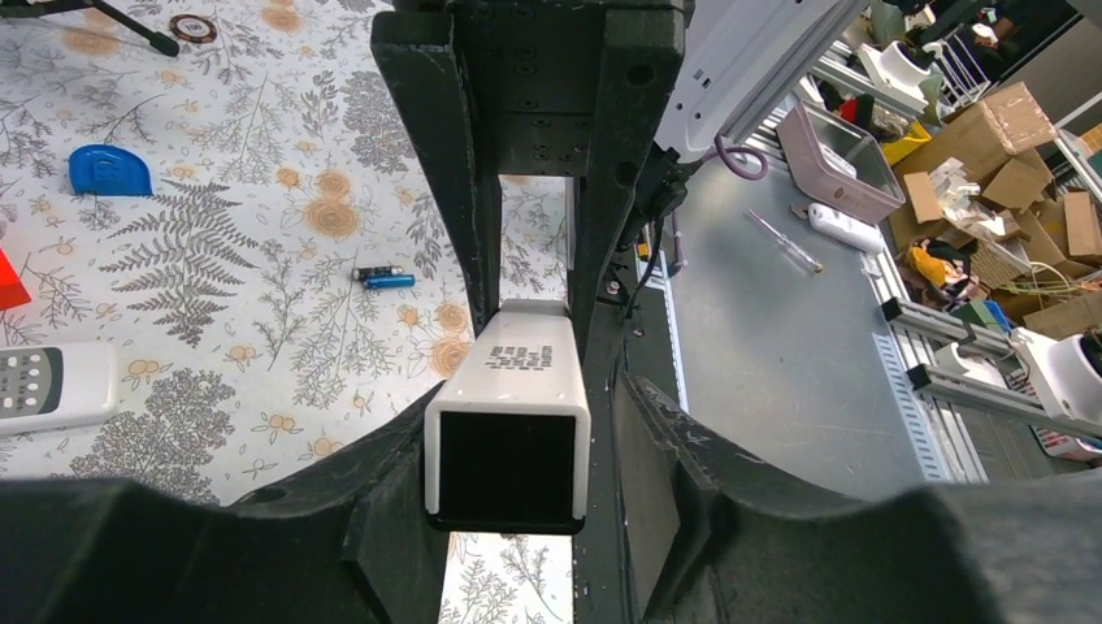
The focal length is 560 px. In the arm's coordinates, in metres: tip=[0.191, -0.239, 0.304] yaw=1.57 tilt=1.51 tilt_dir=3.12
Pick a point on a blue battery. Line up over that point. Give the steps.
Blue battery: pixel (377, 282)
Spot straight below the gripper: (545, 388)
Gap right in the picture ≈ -0.047 m
Gap up in the picture ≈ 0.234 m
Picture right, in the arm's axes = (cos(yaw), sin(yaw)) = (cos(1.57), sin(1.57)) = (0.001, 1.000)
Picture up, in the arm's axes = (-sin(yaw), cos(yaw)) = (-1.000, 0.001)
Move = gap right × picture right + gap up × picture up = -0.047 × (0.001, 1.000) + 0.234 × (-1.000, 0.001) = (-0.234, -0.047) m
Goal = tip + move = (0.191, -0.239) + (-0.234, -0.047) = (-0.043, -0.286) m
Distance to move = √((-0.234)² + (-0.047)²) = 0.239 m
Lined up already (within 0.02 m)? 0.239 ≥ 0.02, so no
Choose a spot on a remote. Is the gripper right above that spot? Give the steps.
Remote: pixel (59, 380)
Spot straight below the gripper: (545, 388)
Gap right in the picture ≈ -0.215 m
Gap up in the picture ≈ 0.095 m
Picture right, in the arm's axes = (cos(yaw), sin(yaw)) = (cos(1.57), sin(1.57)) = (0.001, 1.000)
Picture up, in the arm's axes = (-sin(yaw), cos(yaw)) = (-1.000, 0.001)
Move = gap right × picture right + gap up × picture up = -0.215 × (0.001, 1.000) + 0.095 × (-1.000, 0.001) = (-0.095, -0.215) m
Goal = tip + move = (0.191, -0.239) + (-0.095, -0.215) = (0.096, -0.454) m
Distance to move = √((-0.095)² + (-0.215)²) = 0.235 m
Lined up (within 0.02 m)? 0.235 ≥ 0.02, so no
